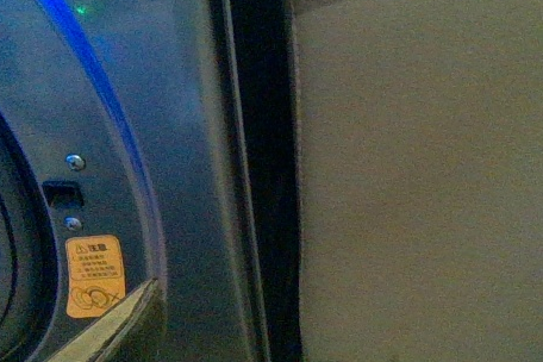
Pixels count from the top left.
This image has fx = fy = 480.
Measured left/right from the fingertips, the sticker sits 13 cm to the left.
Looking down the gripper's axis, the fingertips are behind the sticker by 13 cm.
